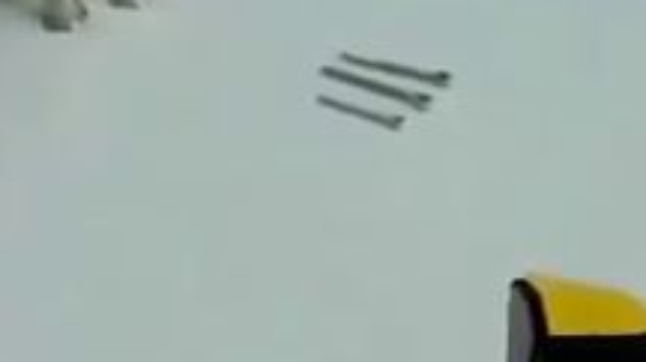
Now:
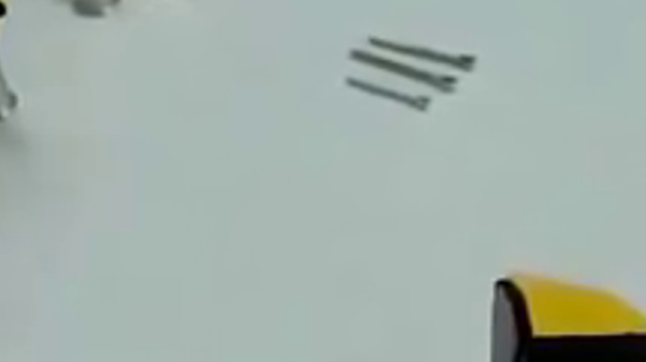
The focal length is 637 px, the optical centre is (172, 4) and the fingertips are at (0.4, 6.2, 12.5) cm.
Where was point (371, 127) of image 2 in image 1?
[347, 144]
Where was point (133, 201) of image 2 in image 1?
[104, 219]
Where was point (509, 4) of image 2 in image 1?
[487, 15]
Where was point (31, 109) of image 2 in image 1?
[1, 122]
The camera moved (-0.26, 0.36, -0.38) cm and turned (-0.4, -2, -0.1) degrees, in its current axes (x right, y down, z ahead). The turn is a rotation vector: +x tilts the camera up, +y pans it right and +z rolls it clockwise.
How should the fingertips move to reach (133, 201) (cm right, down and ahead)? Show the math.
Match in image 1: (104, 219)
Lens distortion: too large to triangulate
Estimated depth ~ 22.9 cm
Right of the camera ~ -1.5 cm
Down from the camera ~ 7.4 cm
Offset = (right, down, depth) - fingertips = (-1.5, 7.4, 22.9) - (0.4, 6.2, 12.5) = (-1.9, 1.2, 10.4) cm
Between the fingers? no
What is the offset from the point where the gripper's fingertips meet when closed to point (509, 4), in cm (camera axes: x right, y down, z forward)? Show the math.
Match in image 1: (487, 15)
Lens distortion: too large to triangulate
Estimated depth ~ 30.6 cm
Right of the camera ~ 18.0 cm
Down from the camera ~ 0.0 cm
Offset = (right, down, depth) - fingertips = (18.0, 0.0, 30.6) - (0.4, 6.2, 12.5) = (17.6, -6.2, 18.1) cm
Between the fingers? no
